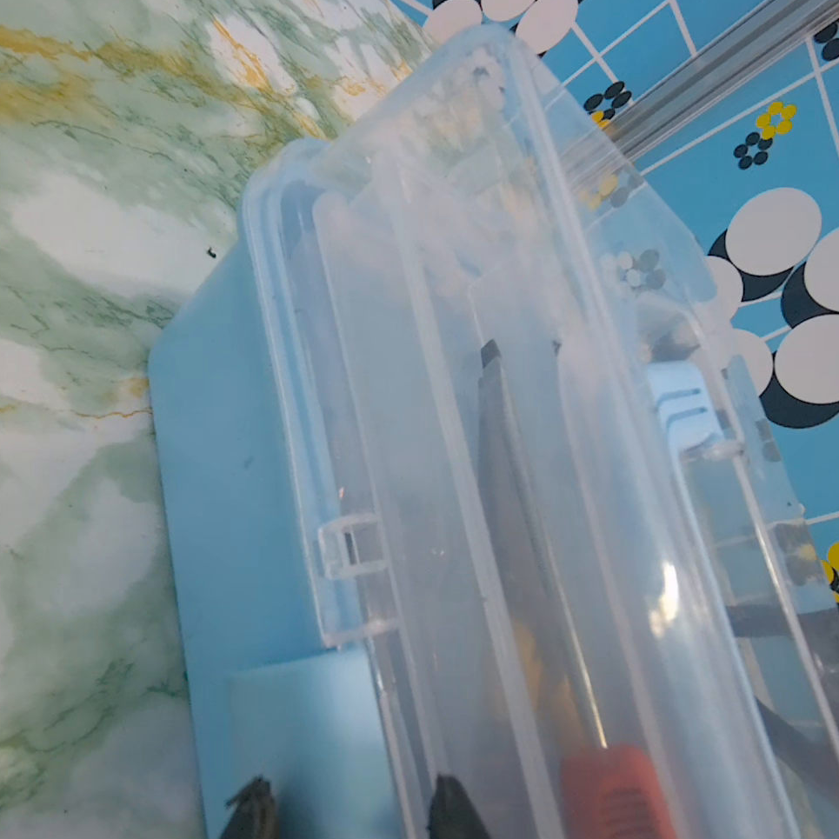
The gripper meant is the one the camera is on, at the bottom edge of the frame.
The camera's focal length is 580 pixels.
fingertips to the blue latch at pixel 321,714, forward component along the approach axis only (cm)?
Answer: about 0.8 centimeters
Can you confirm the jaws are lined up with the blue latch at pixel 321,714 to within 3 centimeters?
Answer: yes
